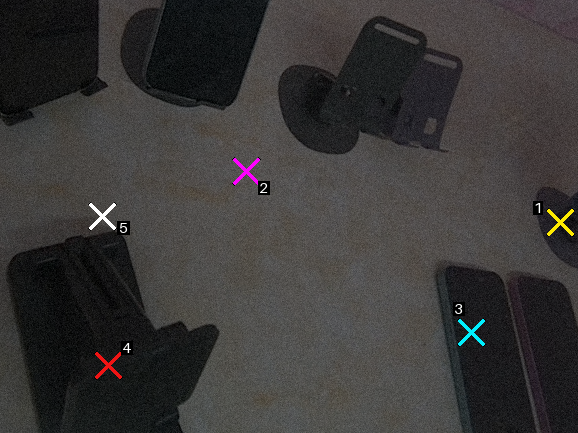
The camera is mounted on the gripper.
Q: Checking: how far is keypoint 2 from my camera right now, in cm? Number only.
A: 40.5
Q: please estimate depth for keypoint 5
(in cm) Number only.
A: 33.3
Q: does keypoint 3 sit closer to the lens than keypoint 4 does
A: no
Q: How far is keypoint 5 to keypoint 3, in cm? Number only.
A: 30.4
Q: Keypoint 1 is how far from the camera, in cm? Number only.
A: 59.3
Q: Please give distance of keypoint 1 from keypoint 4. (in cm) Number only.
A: 52.0
